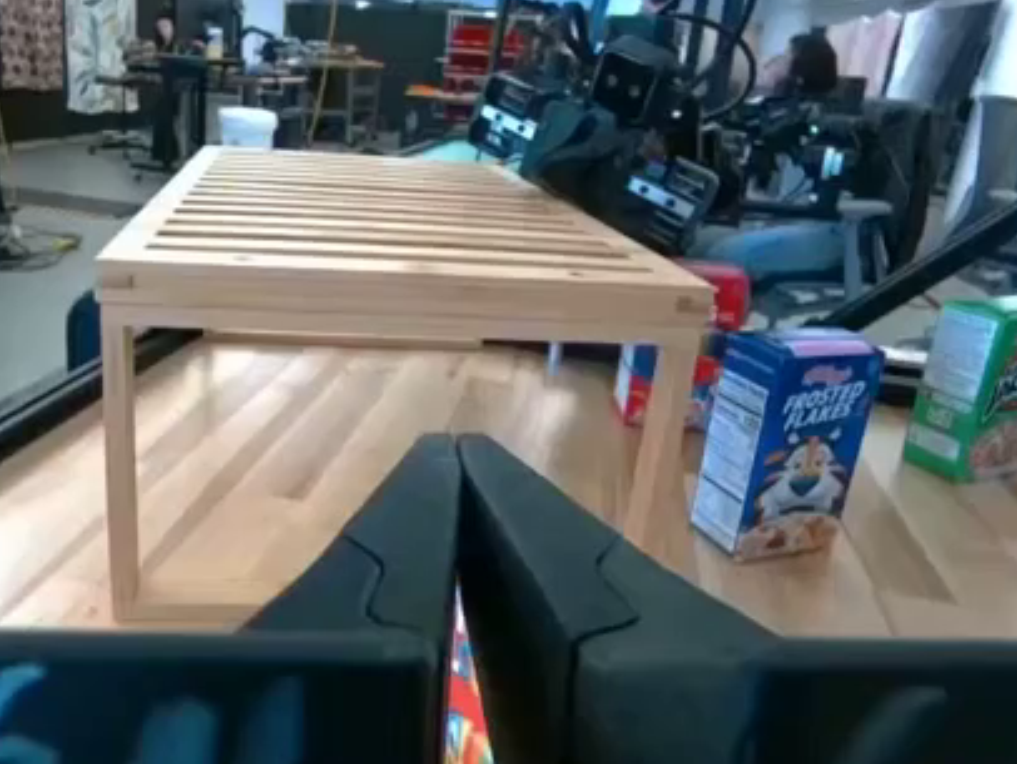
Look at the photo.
1. The small blue cardboard cereal box @ (797, 384) sits toward which compass direction, west or east, if this photo was taken with the camera level and looking south?
west
2. Which half of the frame is the worse place to drop a tool that must not touch the green cereal box @ (998, 336), right or left?
right
3. To centre the green cereal box @ (998, 336) in the next shot, should the wrist yaw right or left?
right
4. If someone looks at a mirrored copy of this photo, which side, right or left, should they search for the small blue cardboard cereal box @ (797, 384)?
left
